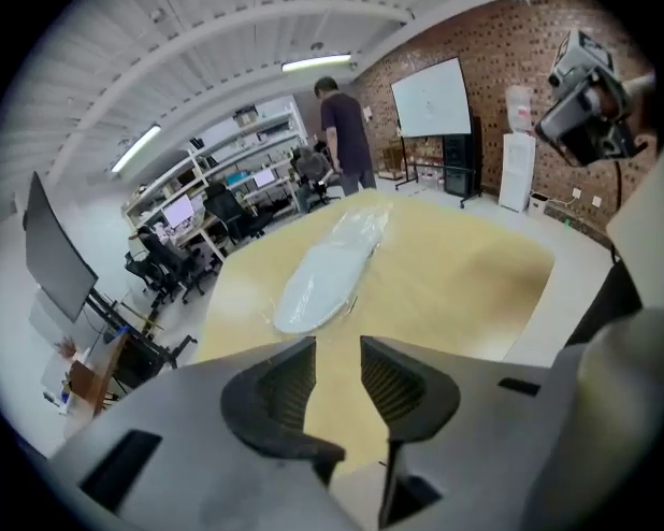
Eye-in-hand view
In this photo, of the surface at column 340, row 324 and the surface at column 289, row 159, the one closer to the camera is the surface at column 340, row 324.
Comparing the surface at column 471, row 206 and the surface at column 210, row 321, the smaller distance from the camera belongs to the surface at column 210, row 321.
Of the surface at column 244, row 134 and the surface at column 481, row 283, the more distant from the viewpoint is the surface at column 244, row 134.
